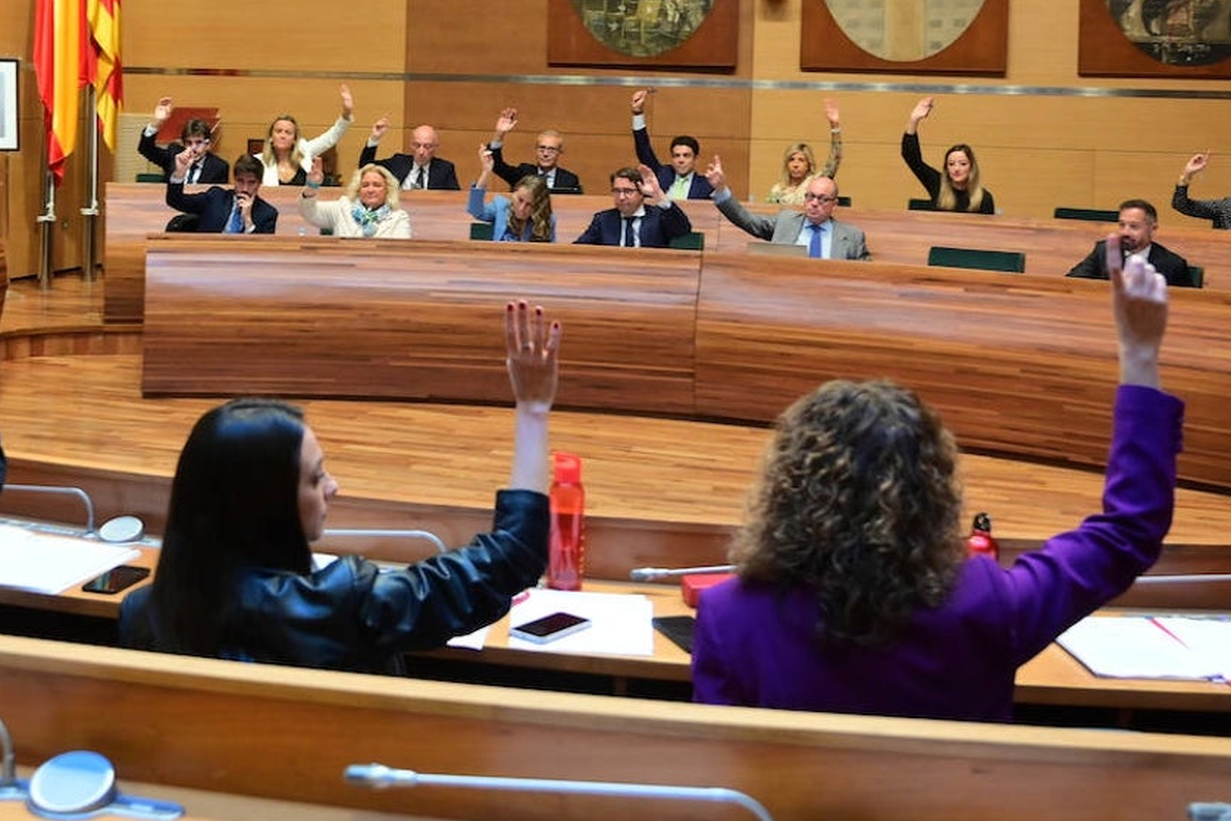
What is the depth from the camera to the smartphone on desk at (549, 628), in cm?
300.2
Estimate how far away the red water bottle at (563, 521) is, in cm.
335.4
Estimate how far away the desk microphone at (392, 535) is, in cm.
356.4
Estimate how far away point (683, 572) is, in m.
3.482
